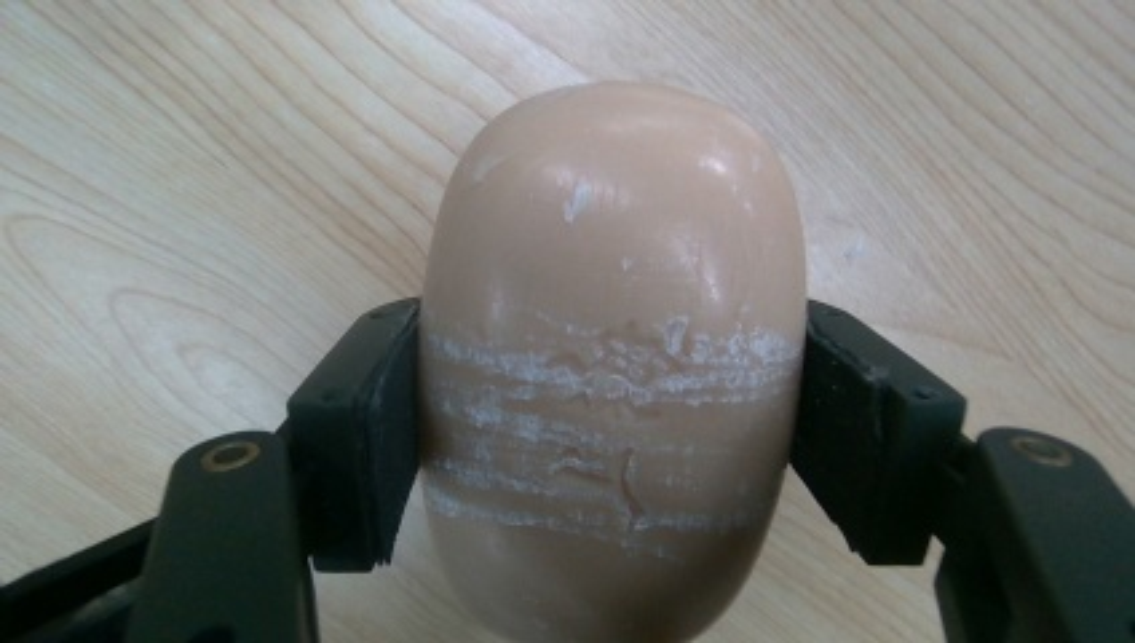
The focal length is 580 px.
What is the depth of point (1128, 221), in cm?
14.4
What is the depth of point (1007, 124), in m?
0.140
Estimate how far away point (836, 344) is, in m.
0.084
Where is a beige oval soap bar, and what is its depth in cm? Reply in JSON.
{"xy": [611, 298], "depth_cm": 7.5}
